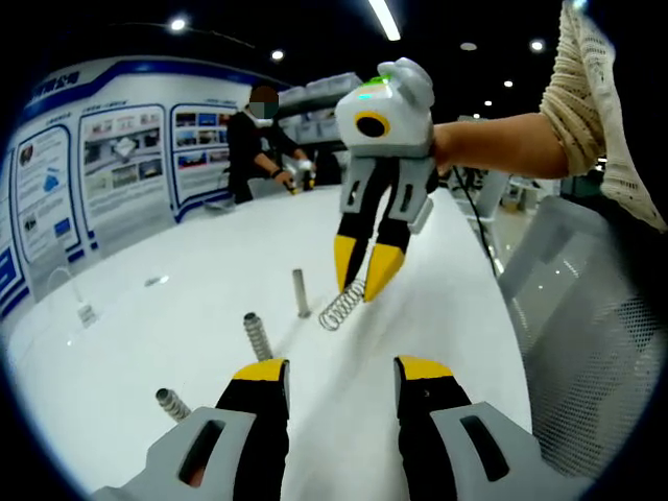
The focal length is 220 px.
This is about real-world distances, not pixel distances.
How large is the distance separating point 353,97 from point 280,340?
0.757 feet

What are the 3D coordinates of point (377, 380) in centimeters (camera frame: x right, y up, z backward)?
(3.4, -10.4, -16.1)

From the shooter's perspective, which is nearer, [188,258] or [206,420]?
[206,420]

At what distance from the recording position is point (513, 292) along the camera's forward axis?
0.252 meters

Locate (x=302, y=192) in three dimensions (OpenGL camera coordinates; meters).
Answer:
(-0.224, 0.413, -1.401)

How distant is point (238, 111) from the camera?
210.8cm

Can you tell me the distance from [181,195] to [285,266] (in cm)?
206.2

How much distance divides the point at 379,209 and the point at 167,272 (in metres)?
0.661

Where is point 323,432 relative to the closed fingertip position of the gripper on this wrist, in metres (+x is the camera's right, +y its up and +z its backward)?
(-0.013, -0.066, -0.004)

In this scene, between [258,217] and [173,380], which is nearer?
[173,380]

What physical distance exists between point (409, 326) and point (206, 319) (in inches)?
9.69

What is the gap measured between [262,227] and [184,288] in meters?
0.359

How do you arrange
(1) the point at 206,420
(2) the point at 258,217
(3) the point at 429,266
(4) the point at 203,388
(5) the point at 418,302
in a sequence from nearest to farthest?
1. (1) the point at 206,420
2. (4) the point at 203,388
3. (5) the point at 418,302
4. (3) the point at 429,266
5. (2) the point at 258,217

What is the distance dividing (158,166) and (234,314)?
6.875 feet

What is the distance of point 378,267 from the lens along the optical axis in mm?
165

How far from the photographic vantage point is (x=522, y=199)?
3.313m

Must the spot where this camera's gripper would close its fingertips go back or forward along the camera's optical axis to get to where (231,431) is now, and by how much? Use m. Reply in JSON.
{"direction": "back", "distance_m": 0.069}

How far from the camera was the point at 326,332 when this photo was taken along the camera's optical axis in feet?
0.727

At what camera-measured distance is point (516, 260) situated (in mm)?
251

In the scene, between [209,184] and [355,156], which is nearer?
[355,156]

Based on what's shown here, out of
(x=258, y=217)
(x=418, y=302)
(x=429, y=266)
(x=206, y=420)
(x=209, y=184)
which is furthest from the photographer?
(x=209, y=184)

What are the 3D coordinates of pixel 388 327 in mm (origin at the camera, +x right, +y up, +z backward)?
(55, -76, -222)

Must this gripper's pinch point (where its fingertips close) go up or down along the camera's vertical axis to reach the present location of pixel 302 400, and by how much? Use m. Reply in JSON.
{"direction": "down", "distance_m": 0.055}

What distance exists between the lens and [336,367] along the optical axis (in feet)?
0.583

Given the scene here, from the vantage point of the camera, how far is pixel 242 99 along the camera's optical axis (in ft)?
6.920

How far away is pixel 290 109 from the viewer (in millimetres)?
2369

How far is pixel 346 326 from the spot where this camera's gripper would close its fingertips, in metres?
0.116
